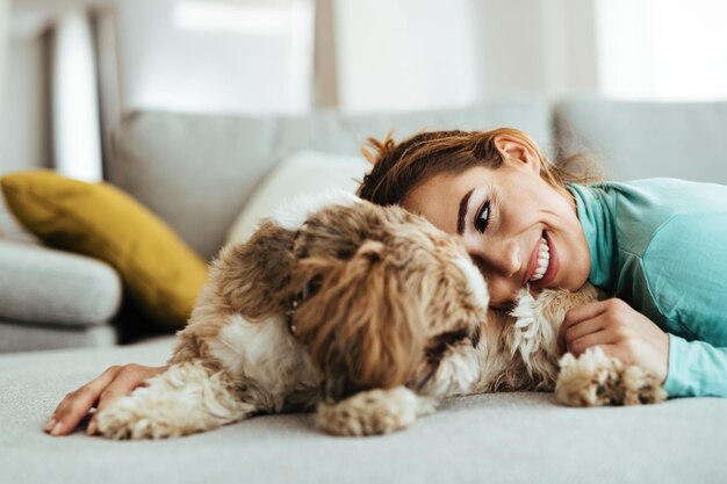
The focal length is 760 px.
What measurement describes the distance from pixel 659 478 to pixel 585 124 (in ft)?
7.53

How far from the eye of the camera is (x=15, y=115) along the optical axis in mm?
7102

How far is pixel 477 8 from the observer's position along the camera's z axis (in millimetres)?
5496

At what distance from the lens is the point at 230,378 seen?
143 cm

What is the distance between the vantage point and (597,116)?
3150 mm

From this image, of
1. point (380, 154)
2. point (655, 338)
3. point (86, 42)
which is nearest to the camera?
point (655, 338)

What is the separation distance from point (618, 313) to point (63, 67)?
680cm

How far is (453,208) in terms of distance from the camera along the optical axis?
5.33 ft

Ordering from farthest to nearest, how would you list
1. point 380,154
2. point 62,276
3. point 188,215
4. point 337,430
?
point 188,215
point 62,276
point 380,154
point 337,430

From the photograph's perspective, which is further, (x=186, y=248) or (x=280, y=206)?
(x=186, y=248)

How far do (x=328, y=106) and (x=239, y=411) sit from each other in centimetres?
399

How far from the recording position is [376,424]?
3.99ft

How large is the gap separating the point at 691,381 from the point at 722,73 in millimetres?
2971

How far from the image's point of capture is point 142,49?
265 inches

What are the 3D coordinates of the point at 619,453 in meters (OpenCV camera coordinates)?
(0.38, 0.31, 1.12)

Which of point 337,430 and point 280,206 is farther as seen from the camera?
point 280,206

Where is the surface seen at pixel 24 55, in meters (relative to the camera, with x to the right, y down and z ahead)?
(-3.19, -1.76, 7.15)

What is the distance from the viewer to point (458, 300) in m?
1.32

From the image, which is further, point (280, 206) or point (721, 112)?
point (721, 112)

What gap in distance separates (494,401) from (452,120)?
2.03 m

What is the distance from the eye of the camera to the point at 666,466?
1104 mm

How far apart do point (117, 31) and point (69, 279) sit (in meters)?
4.74

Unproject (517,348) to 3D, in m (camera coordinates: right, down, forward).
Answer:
(0.32, 0.22, 1.58)
